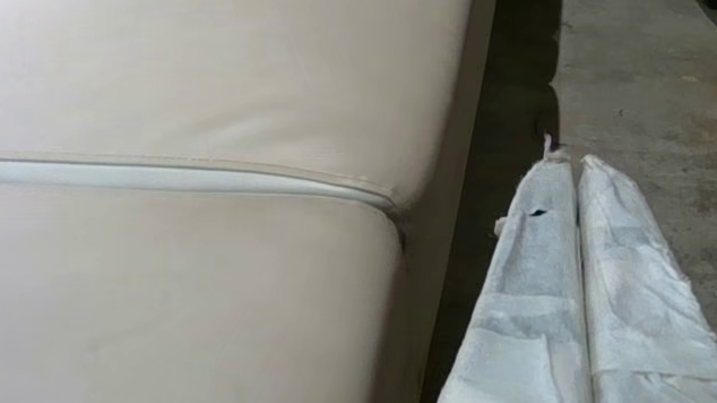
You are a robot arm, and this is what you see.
Estimate the real-world distance between the surface at <268, 251> and the surface at <94, 117>. -> Around 19.4 cm.
Straight-line distance, the surface at <55, 310> to the surface at <270, 348>? -> Around 12.4 cm.
Could you work out the distance between the surface at <136, 247> and the surface at <584, 128>? -> Around 85.8 cm.
Need depth of the surface at <285, 67> from the camera. -> Around 59.0 cm.
